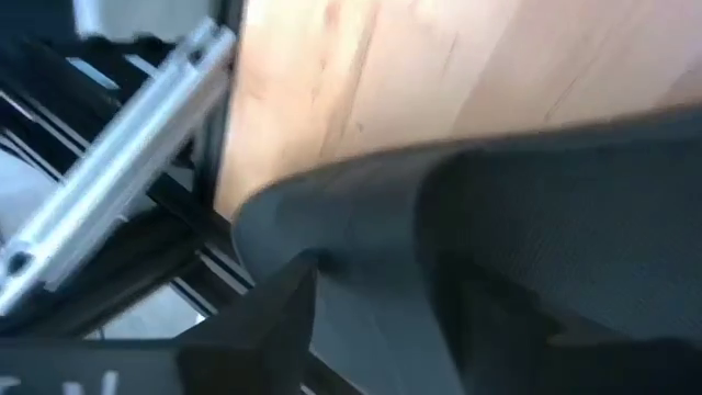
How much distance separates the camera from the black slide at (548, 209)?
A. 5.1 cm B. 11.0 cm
B
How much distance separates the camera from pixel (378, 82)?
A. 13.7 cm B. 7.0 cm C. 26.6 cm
A
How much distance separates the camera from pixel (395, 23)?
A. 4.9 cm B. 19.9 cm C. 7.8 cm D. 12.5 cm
D
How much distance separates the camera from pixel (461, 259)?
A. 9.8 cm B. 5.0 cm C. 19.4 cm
A
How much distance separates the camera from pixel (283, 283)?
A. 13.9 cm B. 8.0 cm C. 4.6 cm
B
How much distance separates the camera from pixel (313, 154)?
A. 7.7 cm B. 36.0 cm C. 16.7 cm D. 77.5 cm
C
